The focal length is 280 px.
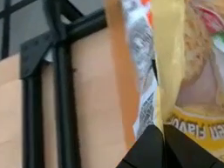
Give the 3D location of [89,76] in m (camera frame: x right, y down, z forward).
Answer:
(-0.030, -0.010, 0.392)

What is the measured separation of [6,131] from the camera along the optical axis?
444mm

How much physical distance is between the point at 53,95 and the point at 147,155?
0.335 meters

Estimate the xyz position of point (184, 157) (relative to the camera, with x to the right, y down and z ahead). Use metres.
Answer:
(0.020, 0.020, 0.076)

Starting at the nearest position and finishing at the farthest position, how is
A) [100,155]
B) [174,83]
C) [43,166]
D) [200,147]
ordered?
[200,147], [174,83], [100,155], [43,166]

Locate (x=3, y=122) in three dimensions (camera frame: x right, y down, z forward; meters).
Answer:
(-0.171, 0.061, 0.456)

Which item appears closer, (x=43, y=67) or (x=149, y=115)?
(x=149, y=115)

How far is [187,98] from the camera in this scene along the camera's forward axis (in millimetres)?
119

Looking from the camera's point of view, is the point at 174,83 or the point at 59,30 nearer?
the point at 174,83

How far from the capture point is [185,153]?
0.255 ft

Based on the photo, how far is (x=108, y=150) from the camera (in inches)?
13.28

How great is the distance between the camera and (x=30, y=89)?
0.417m

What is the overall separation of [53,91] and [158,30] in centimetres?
30.2

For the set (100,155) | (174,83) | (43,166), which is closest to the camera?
(174,83)

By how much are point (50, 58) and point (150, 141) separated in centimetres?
34.6

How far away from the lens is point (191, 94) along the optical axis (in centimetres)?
12.0

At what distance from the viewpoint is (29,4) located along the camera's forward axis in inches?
76.94

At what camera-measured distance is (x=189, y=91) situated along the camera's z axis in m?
0.120

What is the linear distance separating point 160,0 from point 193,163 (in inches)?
3.03

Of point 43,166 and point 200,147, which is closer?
point 200,147

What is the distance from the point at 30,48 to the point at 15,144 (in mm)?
147

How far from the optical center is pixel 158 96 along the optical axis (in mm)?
106
